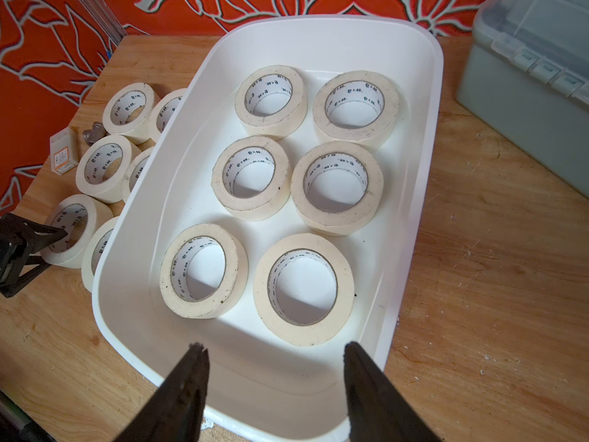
The axial distance from the jaws to the white storage box @ (x=275, y=385) is 4.1 in.
Right now, the roll @ (x=272, y=80) is 16.3 in from the gripper tips.
In end-effector coordinates, the vertical delta from the gripper's pointing axis to the white storage box @ (x=275, y=385) is 7.6 in down.
